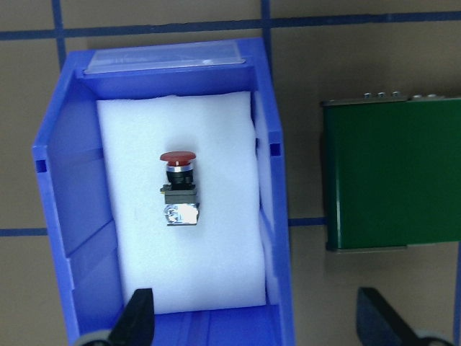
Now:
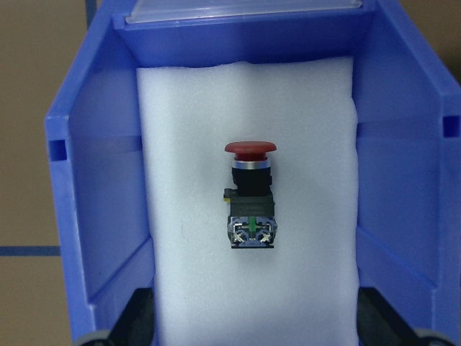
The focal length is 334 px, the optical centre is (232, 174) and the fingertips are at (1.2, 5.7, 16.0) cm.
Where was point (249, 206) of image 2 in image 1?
[178, 196]
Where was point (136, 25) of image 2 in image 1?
[92, 75]
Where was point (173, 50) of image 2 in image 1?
[122, 89]
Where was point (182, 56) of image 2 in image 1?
[128, 92]
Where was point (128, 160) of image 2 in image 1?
[93, 166]
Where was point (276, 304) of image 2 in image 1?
[205, 265]
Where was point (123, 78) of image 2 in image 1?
[86, 109]
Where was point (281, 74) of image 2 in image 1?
[200, 104]
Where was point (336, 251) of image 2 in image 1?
[246, 226]
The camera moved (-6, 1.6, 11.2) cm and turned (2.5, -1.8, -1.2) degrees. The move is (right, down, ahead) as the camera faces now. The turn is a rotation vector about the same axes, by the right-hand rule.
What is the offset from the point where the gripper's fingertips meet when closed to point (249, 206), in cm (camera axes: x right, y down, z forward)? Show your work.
Same point in image 1: (178, 196)
Lens distortion: small
With the camera's turn undone = (178, 196) rotated by (-2.5, 1.8, 1.2) degrees = (188, 210)
Parallax in x = 188 − 249 = -61 px
Pixels from centre = 188 − 232 = -44 px
Depth = (focal length × move right − pixels from centre × move ahead) / parallax = (334 × (-6) − (-44) × 11.2) / (-61) = (-2004 − (-492.8)) / (-61) = -1511.2 / (-61) = 24.8 cm
Right of the camera = (x − centre x) × depth / focal length = (249 − 232) × 24.8 / 334 = 1.3 cm
Down from the camera = (y − centre y) × depth / focal length = (206 − 174) × 24.8 / 334 = 2.4 cm
From the fingertips = (right, down, depth) − fingertips = (1.3, 2.4, 24.8) − (1.2, 5.7, 16.0) = (0.1, -3.3, 8.8) cm
Is that point where the fingertips would close? no
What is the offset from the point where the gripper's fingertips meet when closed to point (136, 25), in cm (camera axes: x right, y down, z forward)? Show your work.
Same point in image 1: (92, 75)
Lens distortion: small
With the camera's turn undone = (92, 75) rotated by (-2.5, 1.8, 1.2) degrees = (108, 89)
Parallax in y = 89 − 25 = 64 px
Pixels from centre = 89 − 174 = -85 px
Depth = (focal length × move down − pixels from centre × move ahead) / parallax = (334 × 1.6 − (-85) × 11.2) / 64 = (534.4 − (-952)) / 64 = 1486.4 / 64 = 23.2 cm
Right of the camera = (x − centre x) × depth / focal length = (136 − 232) × 23.2 / 334 = -6.7 cm
Down from the camera = (y − centre y) × depth / focal length = (25 − 174) × 23.2 / 334 = -10.3 cm
From the fingertips = (right, down, depth) − fingertips = (-6.7, -10.3, 23.2) − (1.2, 5.7, 16.0) = (-7.9, -16.0, 7.2) cm
Is that point where the fingertips would close? no
